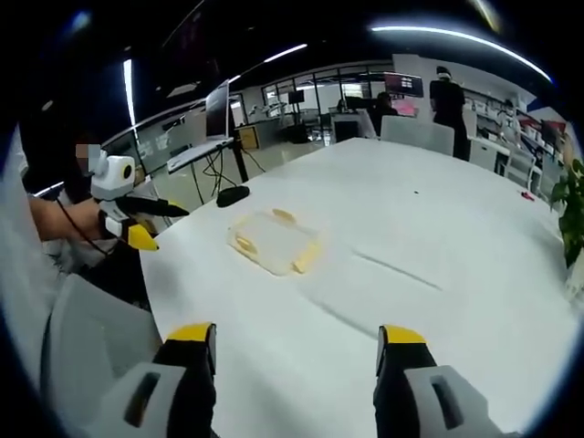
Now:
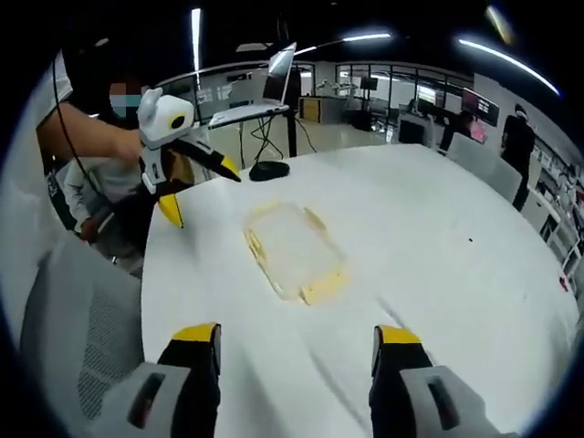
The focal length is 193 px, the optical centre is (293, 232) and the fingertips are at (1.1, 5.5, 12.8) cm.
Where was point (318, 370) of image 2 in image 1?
[328, 313]
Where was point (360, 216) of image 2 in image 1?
[320, 204]
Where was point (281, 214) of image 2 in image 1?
[256, 222]
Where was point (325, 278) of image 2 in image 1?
[307, 251]
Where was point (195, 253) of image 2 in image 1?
[192, 271]
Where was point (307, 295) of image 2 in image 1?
[299, 265]
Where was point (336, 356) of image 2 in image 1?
[337, 298]
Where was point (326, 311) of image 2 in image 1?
[316, 272]
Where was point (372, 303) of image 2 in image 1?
[350, 255]
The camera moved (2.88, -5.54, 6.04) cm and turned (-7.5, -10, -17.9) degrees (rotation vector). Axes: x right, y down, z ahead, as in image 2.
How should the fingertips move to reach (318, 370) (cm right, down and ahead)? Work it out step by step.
In image 1: (328, 313)
Lens distortion: too large to triangulate
Depth ≈ 15.9 cm
Right of the camera ≈ 2.5 cm
Down from the camera ≈ 14.2 cm
From the fingertips = (right, down, depth) − fingertips = (2.5, 14.2, 15.9) − (1.1, 5.5, 12.8) = (1.4, 8.7, 3.1) cm
Would the fingertips close on that exact spot? no
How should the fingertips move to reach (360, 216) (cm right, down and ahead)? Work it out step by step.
In image 1: (320, 204)
Lens distortion: small
Without the rotation = (320, 204) rotated by (7.5, 10, 17.9) degrees = (368, 192)
Shift in y = 192 − 216 = -24 px
Pixels from centre = 192 − 232 = -40 px
Depth = (focal length × move down − pixels from centre × move ahead) / shift = (193 × (-5.54) − (-40) × 6.04) / (-24) = (-1069.22 − (-241.6)) / (-24) = -827.62 / (-24) = 34.5 cm
Right of the camera ≈ 12.7 cm
Down from the camera ≈ -2.9 cm
From the fingertips = (right, down, depth) − fingertips = (12.7, -2.9, 34.5) − (1.1, 5.5, 12.8) = (11.6, -8.4, 21.7) cm
Would the fingertips close on that exact spot? no
